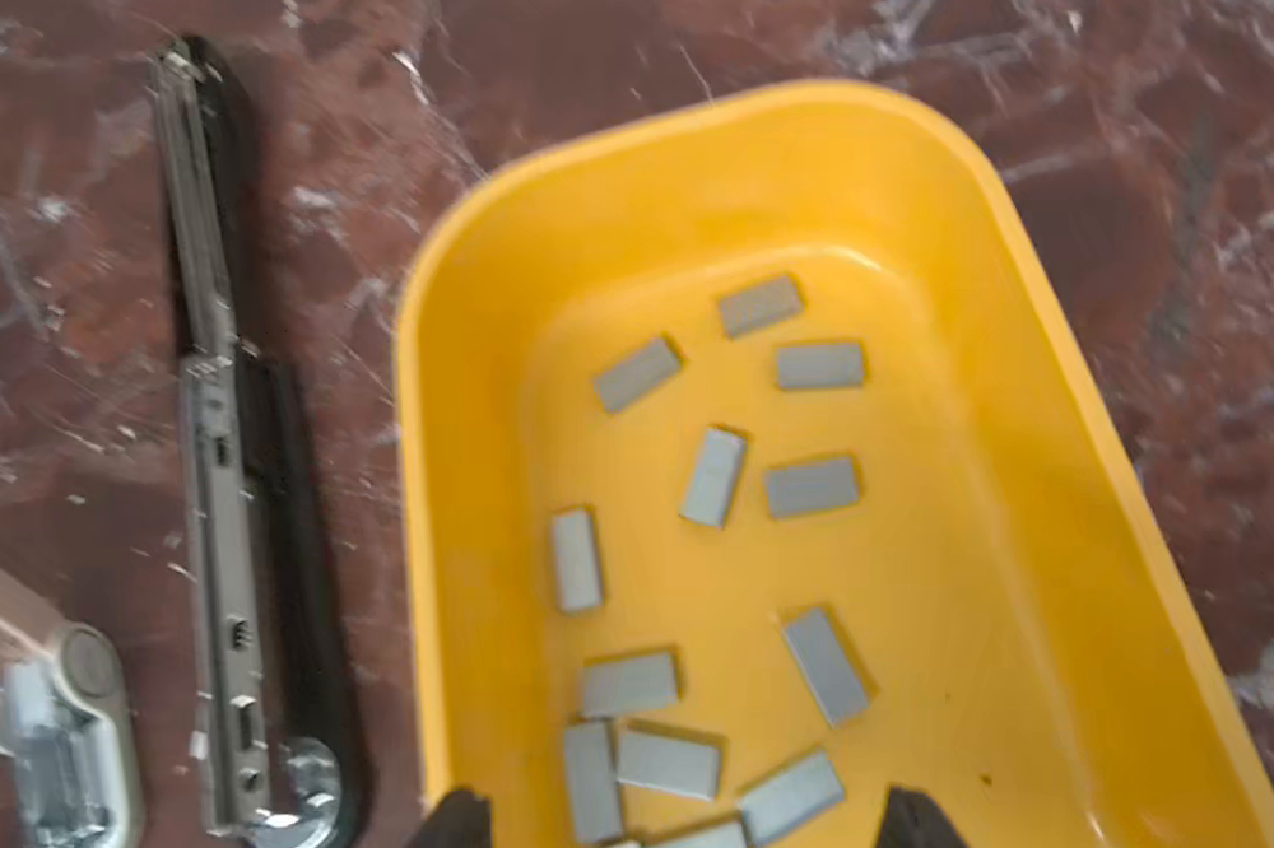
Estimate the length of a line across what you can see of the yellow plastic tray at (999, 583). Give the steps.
True span ≈ 16.6 cm
Edge pixels: (418, 705), (1173, 568)
Span in pixels = √((1173 − 418)² + (705 − 568)²) = 767 px
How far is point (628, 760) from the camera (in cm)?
23.5
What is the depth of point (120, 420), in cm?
30.9
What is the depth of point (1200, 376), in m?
0.264
